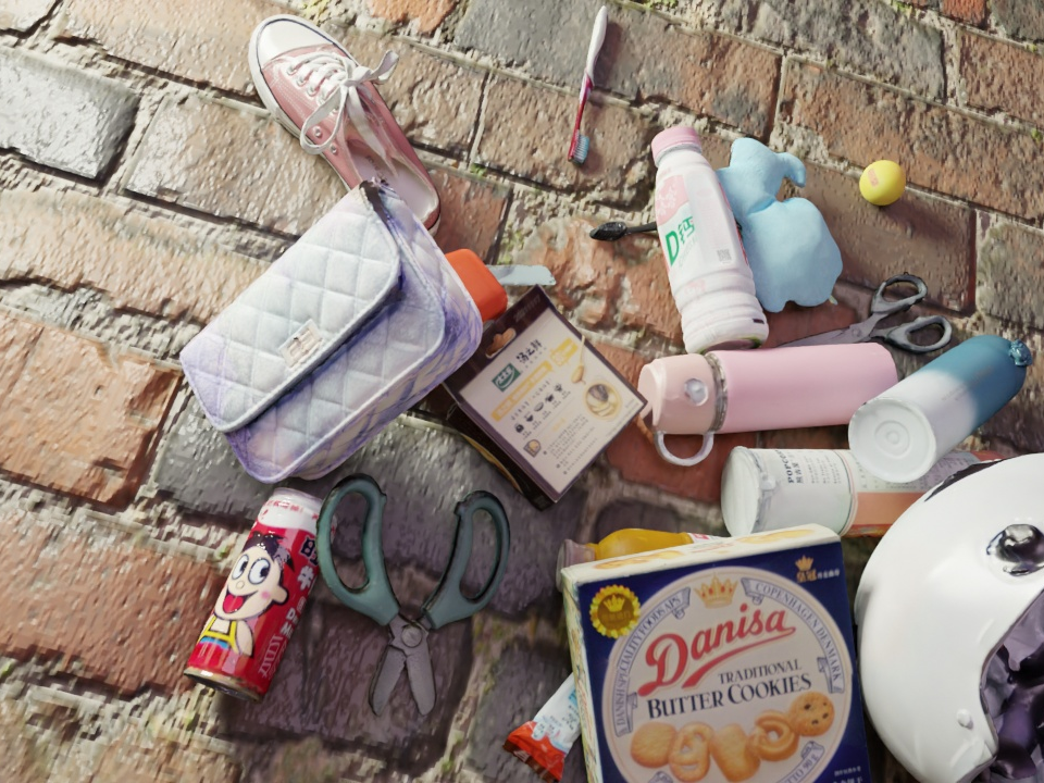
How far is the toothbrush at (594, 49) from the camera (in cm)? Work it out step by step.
Opposite edges: (605, 6), (575, 163)
Real span across the line of sight ≈ 14.7 cm
Span in pixels = √((605 − 575)² + (163 − 6)²) = 160 px
Focal length ≈ 1000 px
Distance = focal length × real span / span in pixels = 1000 × 14.7 / 160 = 91.9 cm
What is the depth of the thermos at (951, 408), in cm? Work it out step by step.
Opposite edges: (866, 470), (1018, 340)
Real span across the line of sight ≈ 15.5 cm
Span in pixels = √((1018 − 866)² + (470 − 340)²) = 200 px
Distance = focal length × real span / span in pixels = 1000 × 15.5 / 200 = 77.5 cm
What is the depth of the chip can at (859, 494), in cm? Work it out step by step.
Opposite edges: (726, 458), (999, 458)
Real span across the line of sight ≈ 20.9 cm
Span in pixels = 999 − 726 = 273 px
Distance = focal length × real span / span in pixels = 1000 × 20.9 / 273 = 76.6 cm
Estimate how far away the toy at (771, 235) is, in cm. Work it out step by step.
Opposite edges: (754, 138), (809, 307)
Real span across the line of sight ≈ 15.4 cm
Span in pixels = √((809 − 754)² + (307 − 138)²) = 178 px
Distance = focal length × real span / span in pixels = 1000 × 15.4 / 178 = 86.5 cm
